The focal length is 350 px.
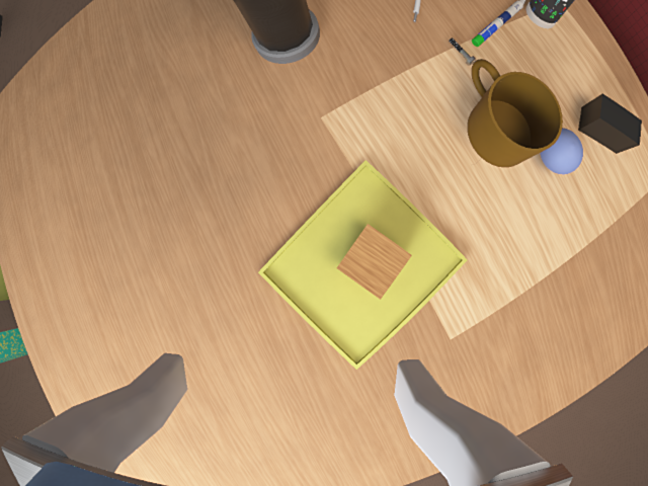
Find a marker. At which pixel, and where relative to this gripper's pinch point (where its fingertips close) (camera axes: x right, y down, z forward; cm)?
(497,23), offset (24.8, -34.3, 24.7)

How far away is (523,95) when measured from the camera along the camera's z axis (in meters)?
0.34

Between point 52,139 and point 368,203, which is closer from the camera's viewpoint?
point 368,203

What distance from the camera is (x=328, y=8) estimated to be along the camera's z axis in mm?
403

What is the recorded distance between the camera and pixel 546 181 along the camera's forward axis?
37.2 centimetres

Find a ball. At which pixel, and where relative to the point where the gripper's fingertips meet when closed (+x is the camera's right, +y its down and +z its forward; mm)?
(564, 153), offset (285, -150, 204)

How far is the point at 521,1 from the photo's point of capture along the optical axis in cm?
35.9

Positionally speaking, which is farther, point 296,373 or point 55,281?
point 55,281

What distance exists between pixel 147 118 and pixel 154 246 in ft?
0.61

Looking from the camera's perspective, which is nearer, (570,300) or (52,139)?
(570,300)

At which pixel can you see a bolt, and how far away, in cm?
(463,52), 37.2 cm

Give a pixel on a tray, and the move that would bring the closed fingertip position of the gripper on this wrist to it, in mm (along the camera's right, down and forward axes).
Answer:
[339,296], offset (31, 13, 284)

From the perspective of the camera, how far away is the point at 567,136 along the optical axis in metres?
0.32

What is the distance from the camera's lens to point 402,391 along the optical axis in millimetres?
106

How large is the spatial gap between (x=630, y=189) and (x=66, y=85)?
92.4 cm

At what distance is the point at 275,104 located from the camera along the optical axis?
41.2cm

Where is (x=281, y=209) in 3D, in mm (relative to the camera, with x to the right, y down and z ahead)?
(-50, -40, 411)

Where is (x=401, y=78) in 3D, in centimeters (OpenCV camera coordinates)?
(9.7, -20.4, 39.3)

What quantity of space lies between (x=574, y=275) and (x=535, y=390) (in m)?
0.16

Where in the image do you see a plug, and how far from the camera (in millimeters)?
(416, 9), 382 millimeters

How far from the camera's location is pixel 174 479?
1.426 ft

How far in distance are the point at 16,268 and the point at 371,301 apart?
638mm

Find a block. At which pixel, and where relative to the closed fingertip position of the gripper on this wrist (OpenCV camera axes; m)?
(610, 125), offset (0.364, -0.193, 0.193)
